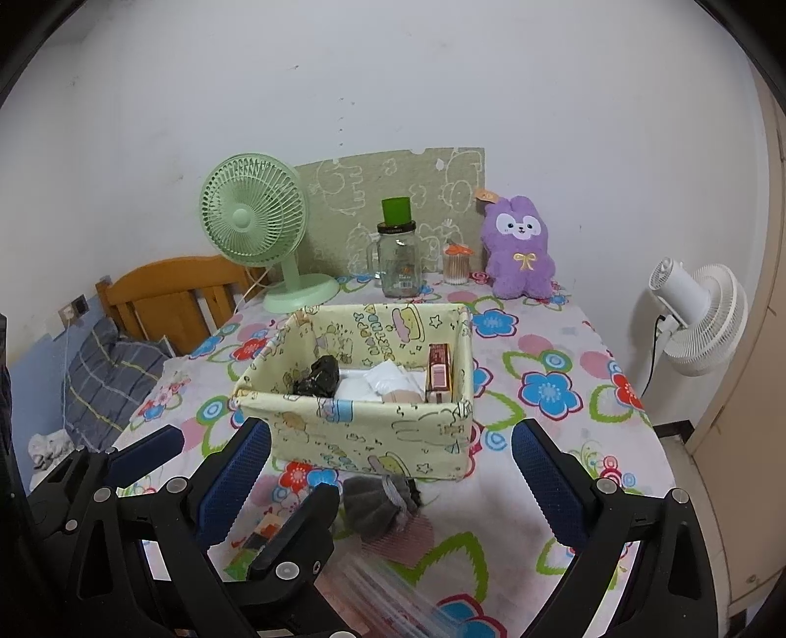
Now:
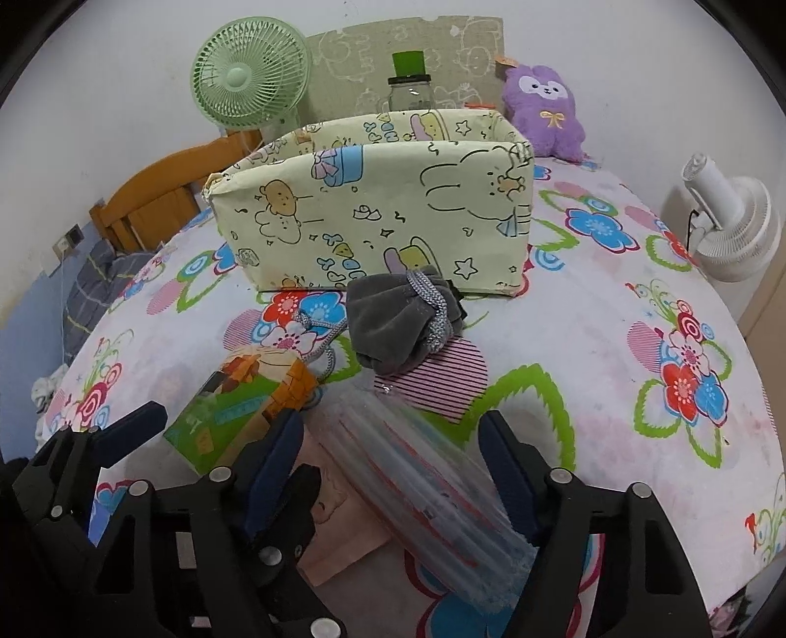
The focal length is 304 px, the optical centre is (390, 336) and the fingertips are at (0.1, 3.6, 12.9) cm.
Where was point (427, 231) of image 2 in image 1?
[397, 449]
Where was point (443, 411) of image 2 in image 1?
[404, 562]
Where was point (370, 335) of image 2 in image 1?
[358, 522]
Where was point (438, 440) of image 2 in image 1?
[399, 583]
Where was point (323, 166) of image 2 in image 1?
[325, 411]
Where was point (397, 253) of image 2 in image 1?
[377, 458]
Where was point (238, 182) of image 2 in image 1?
[262, 404]
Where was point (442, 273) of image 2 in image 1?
[409, 471]
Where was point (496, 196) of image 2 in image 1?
[443, 435]
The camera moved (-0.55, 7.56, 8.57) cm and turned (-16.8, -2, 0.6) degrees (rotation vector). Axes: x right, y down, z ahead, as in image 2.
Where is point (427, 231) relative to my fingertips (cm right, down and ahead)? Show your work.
Same point in image 1: (397, 449)
Lens distortion: too large to triangulate
Depth ≈ 15.4 cm
Right of the camera ≈ 1.9 cm
Down from the camera ≈ -5.6 cm
From the fingertips = (right, down, depth) - fingertips = (1.9, -5.6, 15.4) - (0.1, 3.6, 12.9) = (1.8, -9.2, 2.5) cm
Would the fingertips close on that exact spot? no
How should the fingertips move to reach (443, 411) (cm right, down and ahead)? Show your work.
Same point in image 1: (404, 562)
Lens distortion: too large to triangulate
Depth ≈ 13.7 cm
Right of the camera ≈ 2.5 cm
Down from the camera ≈ 3.5 cm
From the fingertips = (right, down, depth) - fingertips = (2.5, 3.5, 13.7) - (0.1, 3.6, 12.9) = (2.4, -0.1, 0.8) cm
Would the fingertips close on that exact spot? maybe
